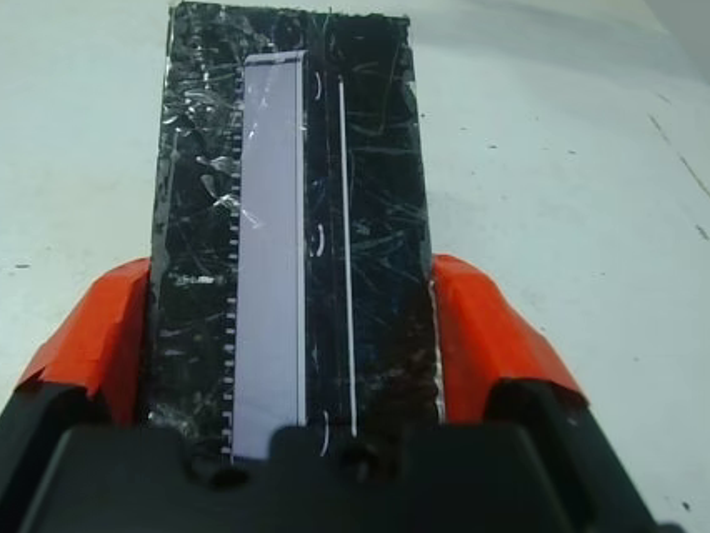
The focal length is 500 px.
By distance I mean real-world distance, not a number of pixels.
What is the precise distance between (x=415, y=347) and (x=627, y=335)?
0.316 feet

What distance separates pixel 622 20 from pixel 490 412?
1.059 ft

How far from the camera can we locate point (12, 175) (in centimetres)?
15.3

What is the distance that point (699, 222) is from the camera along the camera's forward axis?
0.218 metres

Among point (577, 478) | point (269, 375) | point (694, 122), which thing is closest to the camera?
point (577, 478)

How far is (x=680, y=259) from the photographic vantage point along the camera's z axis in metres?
0.200

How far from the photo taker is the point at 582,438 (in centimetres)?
7.3

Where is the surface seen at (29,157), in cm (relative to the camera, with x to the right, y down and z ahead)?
(-10.8, -3.7, 16.0)

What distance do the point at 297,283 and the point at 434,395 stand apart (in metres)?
0.036

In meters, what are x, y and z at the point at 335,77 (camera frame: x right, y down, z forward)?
(-0.005, -0.049, 0.136)

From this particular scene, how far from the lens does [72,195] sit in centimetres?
15.4

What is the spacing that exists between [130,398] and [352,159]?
0.075 metres

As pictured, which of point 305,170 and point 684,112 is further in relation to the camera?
point 684,112

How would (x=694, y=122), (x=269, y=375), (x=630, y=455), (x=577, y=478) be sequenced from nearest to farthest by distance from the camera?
(x=577, y=478), (x=269, y=375), (x=630, y=455), (x=694, y=122)

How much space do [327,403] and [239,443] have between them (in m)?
0.018

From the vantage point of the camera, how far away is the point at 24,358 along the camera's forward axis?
4.52 inches

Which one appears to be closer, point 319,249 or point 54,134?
point 319,249

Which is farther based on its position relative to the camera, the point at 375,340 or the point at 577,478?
the point at 375,340

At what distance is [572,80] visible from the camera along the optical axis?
270 millimetres

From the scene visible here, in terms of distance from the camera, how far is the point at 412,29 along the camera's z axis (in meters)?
0.270

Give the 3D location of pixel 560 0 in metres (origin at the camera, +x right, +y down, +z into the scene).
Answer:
(0.120, -0.156, 0.328)

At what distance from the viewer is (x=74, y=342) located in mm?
84

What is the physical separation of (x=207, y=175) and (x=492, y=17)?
0.236 meters
